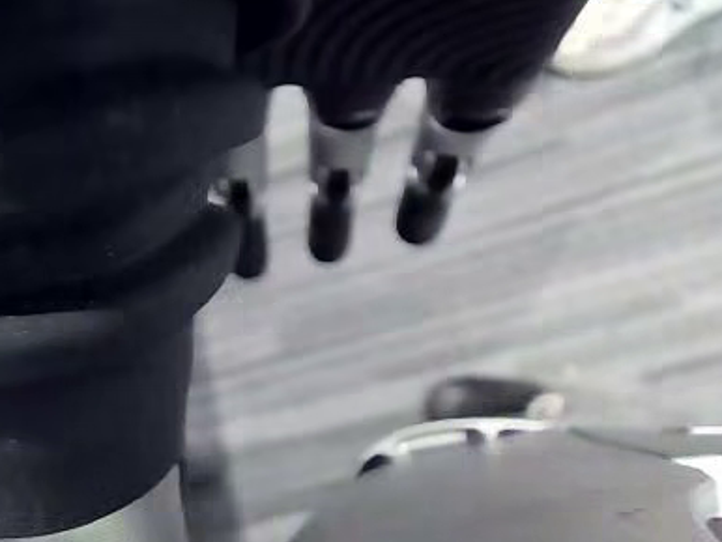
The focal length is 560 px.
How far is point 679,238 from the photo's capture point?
600mm

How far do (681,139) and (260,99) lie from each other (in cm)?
65.5

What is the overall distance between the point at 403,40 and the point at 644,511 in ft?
0.339

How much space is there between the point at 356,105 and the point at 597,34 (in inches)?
22.41

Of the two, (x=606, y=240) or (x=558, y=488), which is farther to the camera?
(x=606, y=240)

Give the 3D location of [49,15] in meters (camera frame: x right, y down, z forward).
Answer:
(-0.023, -0.019, 0.041)

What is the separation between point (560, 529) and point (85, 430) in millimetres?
90

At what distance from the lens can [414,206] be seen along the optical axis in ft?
0.611

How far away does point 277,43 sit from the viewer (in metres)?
0.071

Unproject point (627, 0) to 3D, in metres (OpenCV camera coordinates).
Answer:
(0.242, -0.246, 0.582)

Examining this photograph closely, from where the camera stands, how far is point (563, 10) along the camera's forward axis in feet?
0.299

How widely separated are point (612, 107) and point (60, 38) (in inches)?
26.38

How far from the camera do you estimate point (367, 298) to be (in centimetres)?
62.1

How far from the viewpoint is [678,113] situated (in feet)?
2.058

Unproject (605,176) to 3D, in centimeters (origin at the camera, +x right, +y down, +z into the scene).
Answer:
(24.3, -9.2, 61.9)

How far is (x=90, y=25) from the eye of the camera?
0.043 m

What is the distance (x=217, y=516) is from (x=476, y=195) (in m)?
0.447

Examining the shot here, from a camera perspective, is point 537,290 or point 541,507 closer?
point 541,507

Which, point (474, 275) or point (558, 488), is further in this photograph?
point (474, 275)

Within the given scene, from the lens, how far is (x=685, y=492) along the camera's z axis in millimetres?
130

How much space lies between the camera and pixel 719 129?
0.621m

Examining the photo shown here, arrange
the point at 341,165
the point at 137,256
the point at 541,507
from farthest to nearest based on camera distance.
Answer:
the point at 341,165, the point at 541,507, the point at 137,256

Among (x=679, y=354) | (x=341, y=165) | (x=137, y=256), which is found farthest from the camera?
(x=679, y=354)
